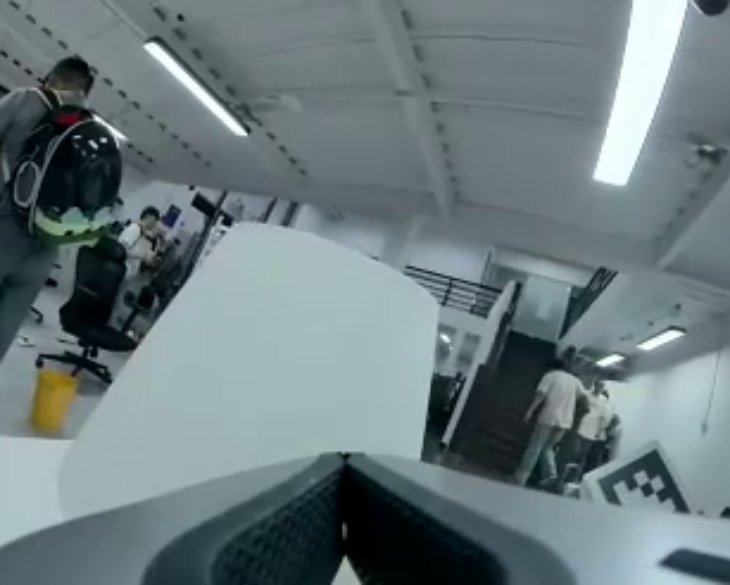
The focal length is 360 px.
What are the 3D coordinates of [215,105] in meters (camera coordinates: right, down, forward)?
(-1.254, -1.591, 2.654)

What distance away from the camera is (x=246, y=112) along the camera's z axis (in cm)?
331.5

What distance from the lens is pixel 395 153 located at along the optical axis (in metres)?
3.262

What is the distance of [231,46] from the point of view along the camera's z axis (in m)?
2.457

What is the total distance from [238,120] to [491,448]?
5.432 m

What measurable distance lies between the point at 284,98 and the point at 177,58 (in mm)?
898

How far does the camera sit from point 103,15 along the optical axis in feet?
7.512

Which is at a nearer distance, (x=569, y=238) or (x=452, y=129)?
(x=452, y=129)

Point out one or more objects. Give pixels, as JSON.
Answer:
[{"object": "shade", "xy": [267, 357]}]

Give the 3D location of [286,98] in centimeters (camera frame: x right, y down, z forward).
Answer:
(-58.7, -149.4, 248.8)

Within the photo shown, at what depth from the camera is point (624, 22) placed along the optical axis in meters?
1.262

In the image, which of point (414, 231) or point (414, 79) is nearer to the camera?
point (414, 79)

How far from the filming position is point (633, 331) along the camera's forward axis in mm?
4468

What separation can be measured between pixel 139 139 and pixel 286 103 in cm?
327.2

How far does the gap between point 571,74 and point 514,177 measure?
120.5 centimetres

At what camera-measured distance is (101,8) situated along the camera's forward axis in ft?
7.184

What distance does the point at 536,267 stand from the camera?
5.594 m

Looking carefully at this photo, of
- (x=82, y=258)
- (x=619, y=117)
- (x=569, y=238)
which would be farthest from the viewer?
(x=569, y=238)
